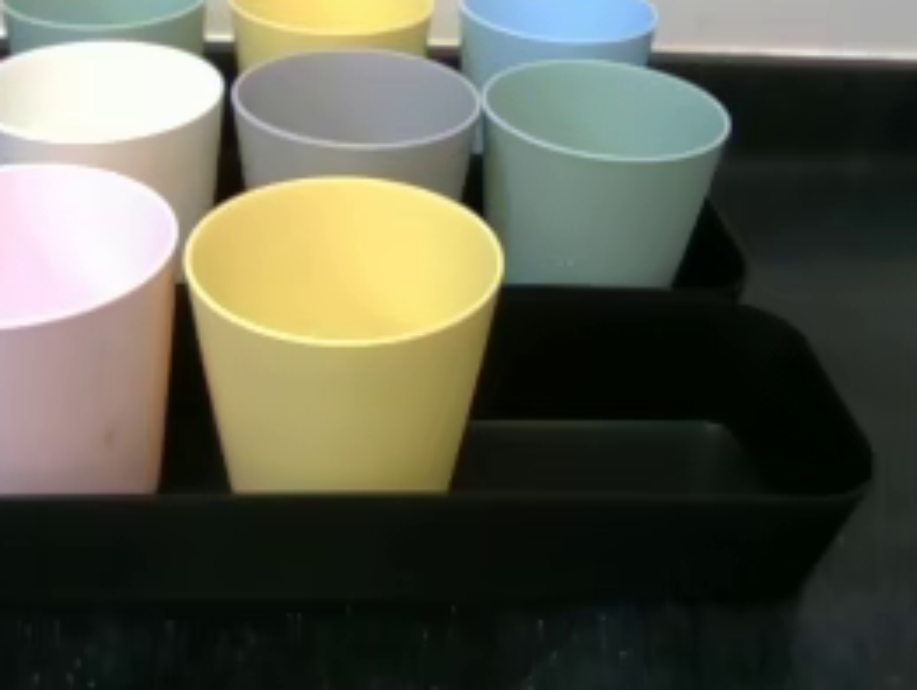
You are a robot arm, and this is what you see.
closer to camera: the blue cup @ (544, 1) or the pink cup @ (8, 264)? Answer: The pink cup is in front.
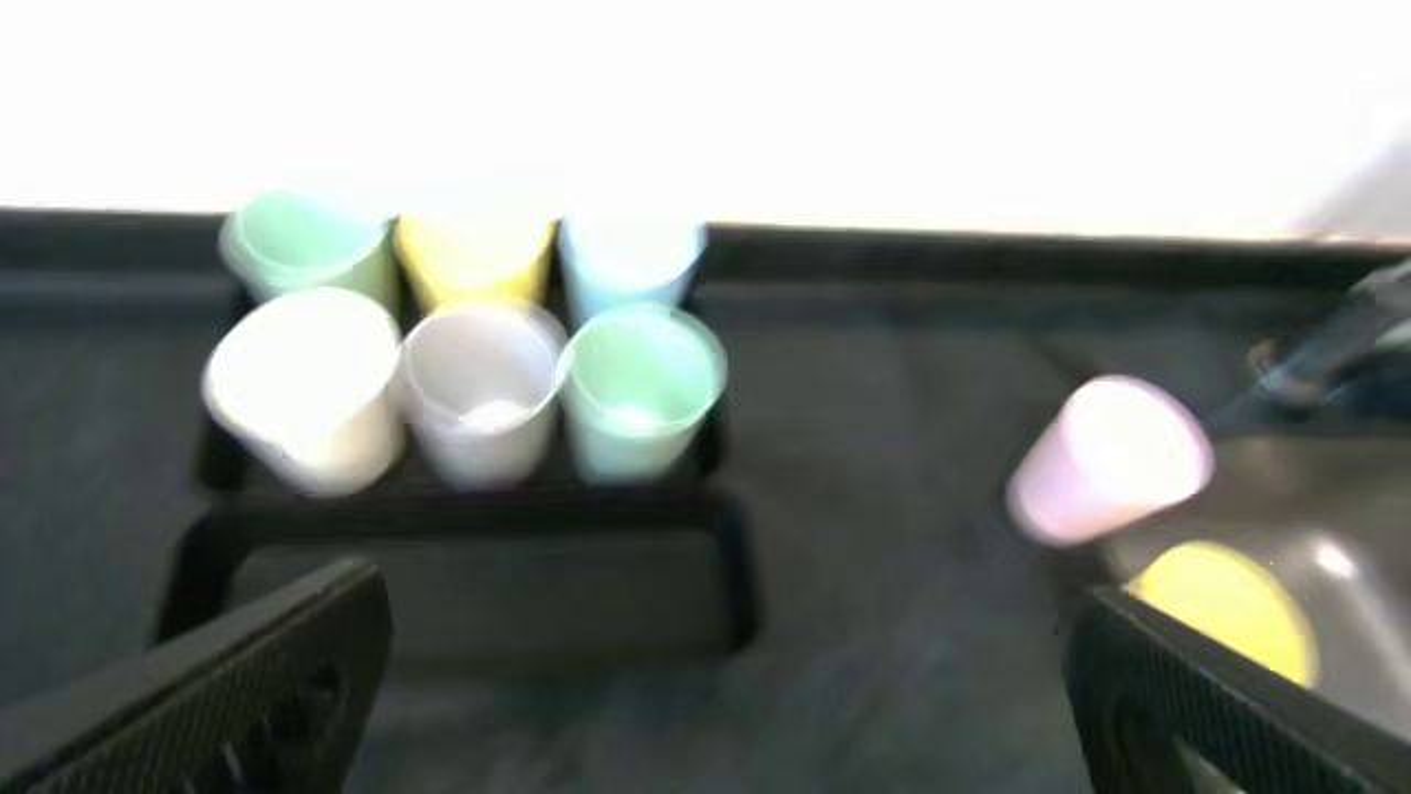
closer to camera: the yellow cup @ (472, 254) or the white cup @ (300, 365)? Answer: The white cup is in front.
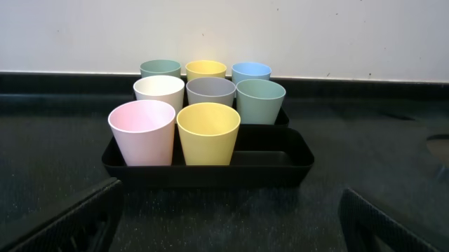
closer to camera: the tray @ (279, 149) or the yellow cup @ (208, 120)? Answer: The yellow cup is in front.
